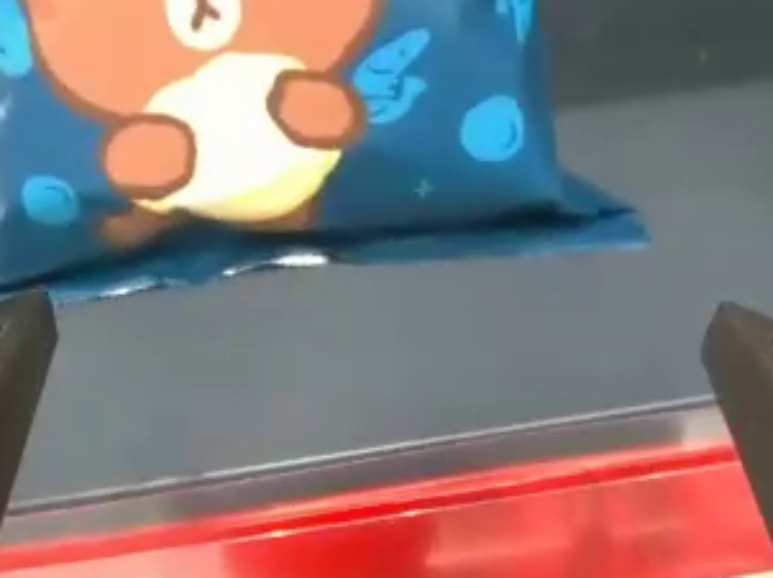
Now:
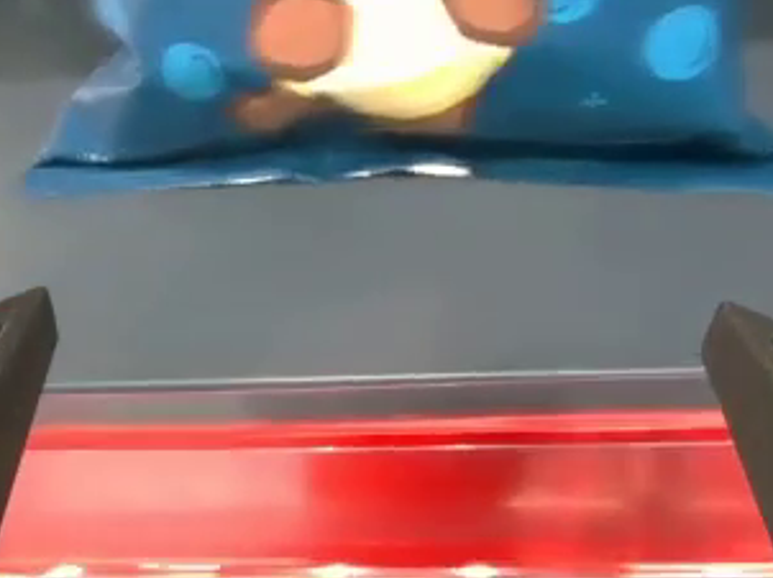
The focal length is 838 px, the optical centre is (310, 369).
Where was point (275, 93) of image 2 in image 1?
[131, 211]
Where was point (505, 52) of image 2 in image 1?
[335, 154]
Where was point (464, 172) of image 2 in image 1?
[322, 260]
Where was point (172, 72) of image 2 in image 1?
[32, 203]
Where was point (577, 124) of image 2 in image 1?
[414, 208]
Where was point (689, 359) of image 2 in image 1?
[540, 412]
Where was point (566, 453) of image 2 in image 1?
[440, 515]
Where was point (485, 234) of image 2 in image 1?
[347, 316]
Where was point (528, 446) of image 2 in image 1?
[404, 513]
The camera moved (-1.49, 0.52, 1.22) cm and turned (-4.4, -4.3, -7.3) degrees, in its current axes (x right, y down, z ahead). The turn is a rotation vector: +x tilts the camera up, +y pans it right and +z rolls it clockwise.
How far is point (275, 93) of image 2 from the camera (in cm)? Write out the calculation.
In image 1: (131, 211)
Lens distortion: small
Corrected for the turn = (131, 211) rotated by (4.4, 4.3, 7.3) degrees = (219, 128)
Shift in x = 219 - 275 = -56 px
Pixels from centre = 219 - 310 = -91 px
Depth = (focal length * move right - pixels from centre * move ahead) / shift = (838 * (-1.49) - (-91) * 1.22) / (-56) = (-1248.62 - (-111.02)) / (-56) = -1137.6 / (-56) = 20.3 cm
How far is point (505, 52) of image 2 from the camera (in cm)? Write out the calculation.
In image 1: (335, 154)
Lens distortion: small
Corrected for the turn = (335, 154) rotated by (4.4, 4.3, 7.3) degrees = (432, 92)
Shift in x = 432 - 505 = -73 px
Pixels from centre = 432 - 310 = 122 px
Depth = (focal length * move right - pixels from centre * move ahead) / shift = (838 * (-1.49) - 122 * 1.22) / (-73) = (-1248.62 - 148.84) / (-73) = -1397.46 / (-73) = 19.1 cm
